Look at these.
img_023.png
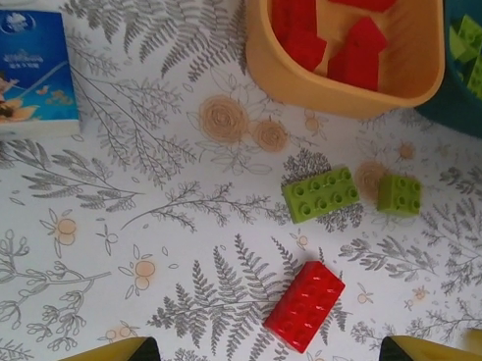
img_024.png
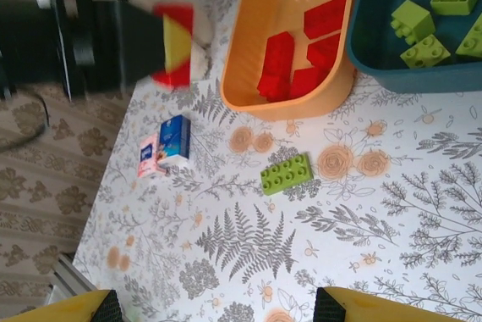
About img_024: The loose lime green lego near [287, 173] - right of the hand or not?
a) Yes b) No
a) Yes

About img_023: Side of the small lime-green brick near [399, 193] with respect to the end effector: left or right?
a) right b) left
a) right

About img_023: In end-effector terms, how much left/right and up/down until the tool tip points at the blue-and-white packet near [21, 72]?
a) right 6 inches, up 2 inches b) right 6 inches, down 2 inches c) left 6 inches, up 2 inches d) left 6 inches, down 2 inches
c) left 6 inches, up 2 inches

